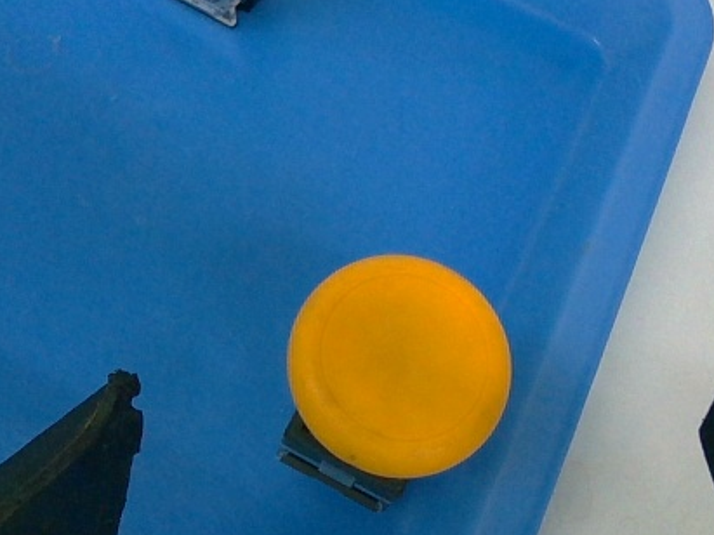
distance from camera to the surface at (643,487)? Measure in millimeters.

Estimated at 187 millimeters.

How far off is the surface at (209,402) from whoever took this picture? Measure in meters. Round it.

It's 0.19 meters away.

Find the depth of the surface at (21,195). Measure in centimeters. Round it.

The camera is 20 centimeters from the surface at (21,195).

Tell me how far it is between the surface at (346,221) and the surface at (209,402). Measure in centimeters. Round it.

I get 7 centimeters.

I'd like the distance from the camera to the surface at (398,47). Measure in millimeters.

237 millimeters or so.

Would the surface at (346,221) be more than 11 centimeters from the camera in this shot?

Yes

